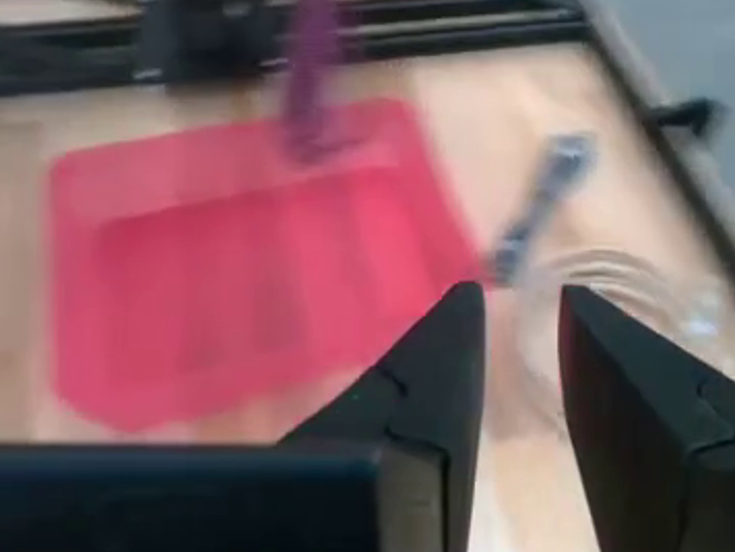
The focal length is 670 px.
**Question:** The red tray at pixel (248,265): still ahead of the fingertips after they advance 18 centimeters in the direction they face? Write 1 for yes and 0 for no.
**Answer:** 1

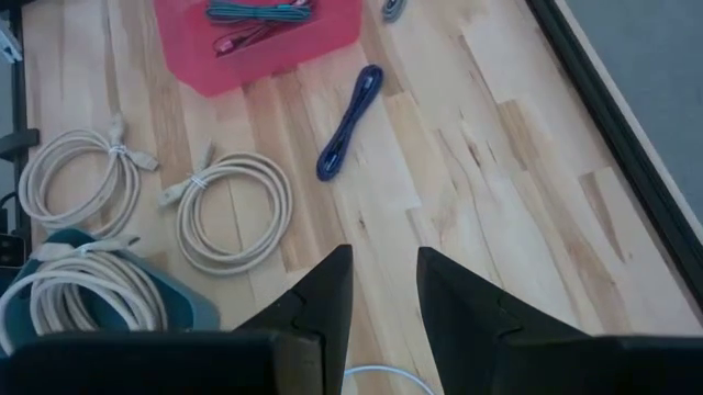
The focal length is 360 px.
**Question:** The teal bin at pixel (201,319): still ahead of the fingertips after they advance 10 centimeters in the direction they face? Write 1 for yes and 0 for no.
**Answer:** 1

